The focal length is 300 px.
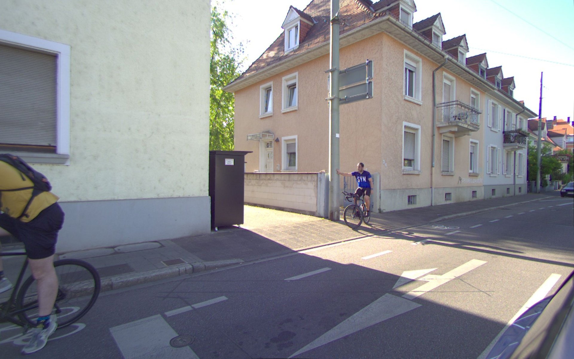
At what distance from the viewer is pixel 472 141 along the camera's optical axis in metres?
18.5

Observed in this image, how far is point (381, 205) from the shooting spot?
12.1 metres

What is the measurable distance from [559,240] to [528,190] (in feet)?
87.3

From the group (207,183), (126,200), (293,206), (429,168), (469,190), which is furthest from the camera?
(469,190)

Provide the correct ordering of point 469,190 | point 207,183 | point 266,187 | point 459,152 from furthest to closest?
point 469,190 → point 459,152 → point 266,187 → point 207,183

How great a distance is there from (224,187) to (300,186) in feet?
12.9

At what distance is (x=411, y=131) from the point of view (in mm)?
14080

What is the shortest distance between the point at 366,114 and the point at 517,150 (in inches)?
833

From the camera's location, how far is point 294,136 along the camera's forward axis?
1621cm

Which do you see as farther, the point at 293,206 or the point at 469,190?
the point at 469,190

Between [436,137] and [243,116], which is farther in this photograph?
[243,116]

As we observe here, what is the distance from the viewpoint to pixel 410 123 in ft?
44.4

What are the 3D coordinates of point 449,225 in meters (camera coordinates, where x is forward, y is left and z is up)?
(9.67, -5.43, -1.54)

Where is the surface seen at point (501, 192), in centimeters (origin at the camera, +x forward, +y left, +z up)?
(2267, -1670, -120)

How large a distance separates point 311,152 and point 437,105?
687 centimetres

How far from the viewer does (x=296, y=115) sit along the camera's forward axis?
16.0m

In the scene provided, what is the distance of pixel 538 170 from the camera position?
101ft

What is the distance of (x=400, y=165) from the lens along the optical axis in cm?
1302

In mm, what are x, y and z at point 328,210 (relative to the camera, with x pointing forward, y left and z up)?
(10000, -1533, -1121)

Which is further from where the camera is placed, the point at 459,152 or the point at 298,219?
the point at 459,152

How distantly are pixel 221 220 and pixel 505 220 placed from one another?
10273 mm

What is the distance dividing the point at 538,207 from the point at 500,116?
9.45 metres

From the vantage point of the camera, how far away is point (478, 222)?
10.2 metres
